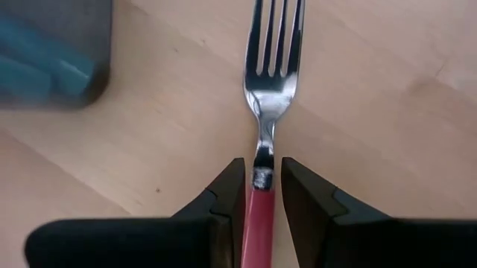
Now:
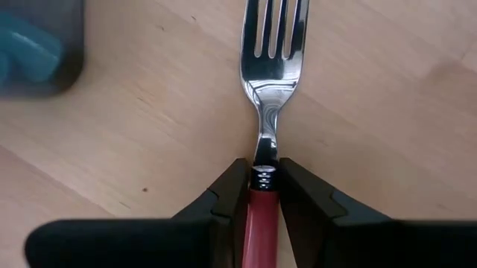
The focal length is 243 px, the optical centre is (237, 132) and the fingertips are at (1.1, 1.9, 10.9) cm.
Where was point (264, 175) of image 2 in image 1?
[262, 175]
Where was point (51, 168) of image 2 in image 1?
[76, 170]
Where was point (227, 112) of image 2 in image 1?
[231, 122]
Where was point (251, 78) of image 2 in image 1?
[253, 89]
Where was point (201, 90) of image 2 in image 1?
[209, 103]
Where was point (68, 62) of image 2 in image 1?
[98, 80]
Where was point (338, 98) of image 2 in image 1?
[330, 109]
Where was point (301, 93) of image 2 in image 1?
[297, 103]
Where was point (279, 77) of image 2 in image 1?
[277, 91]
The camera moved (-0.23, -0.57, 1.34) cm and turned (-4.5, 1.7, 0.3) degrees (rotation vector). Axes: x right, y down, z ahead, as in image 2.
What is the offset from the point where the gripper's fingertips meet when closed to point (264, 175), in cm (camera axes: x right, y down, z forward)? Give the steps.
Same point in image 1: (262, 175)
Lens distortion: small
Corrected for the turn = (262, 175) rotated by (4.5, -1.7, -0.3) degrees = (255, 155)
Parallax in y = 155 - 175 = -20 px
Pixels from centre = 155 - 132 = 23 px
Depth = (focal length * move down - pixels from centre * move ahead) / parallax = (243 * (-0.57) - 23 * 1.34) / (-20) = (-138.51 - 30.82) / (-20) = -169.33 / (-20) = 8.5 cm
Right of the camera = (x - centre x) * depth / focal length = (264 - 237) * 8.5 / 243 = 0.9 cm
Down from the camera = (y - centre y) * depth / focal length = (175 - 132) * 8.5 / 243 = 1.5 cm
From the fingertips = (right, down, depth) - fingertips = (0.9, 1.5, 8.5) - (1.1, 1.9, 10.9) = (-0.2, -0.4, -2.4) cm
Between the fingers? maybe
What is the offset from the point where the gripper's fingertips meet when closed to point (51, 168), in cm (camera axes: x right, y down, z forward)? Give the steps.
Same point in image 1: (76, 170)
Lens distortion: small
Corrected for the turn = (76, 170) rotated by (4.5, -1.7, -0.3) degrees = (67, 152)
Parallax in x = 67 - 51 = 16 px
Pixels from centre = 67 - 237 = -170 px
Depth = (focal length * move right - pixels from centre * move ahead) / parallax = (243 * (-0.23) - (-170) * 1.34) / 16 = (-55.89 - (-227.8)) / 16 = 171.91 / 16 = 10.7 cm
Right of the camera = (x - centre x) * depth / focal length = (51 - 237) * 10.7 / 243 = -8.2 cm
Down from the camera = (y - centre y) * depth / focal length = (168 - 132) * 10.7 / 243 = 1.6 cm
From the fingertips = (right, down, depth) - fingertips = (-8.2, 1.6, 10.7) - (1.1, 1.9, 10.9) = (-9.3, -0.3, -0.2) cm
Between the fingers? no
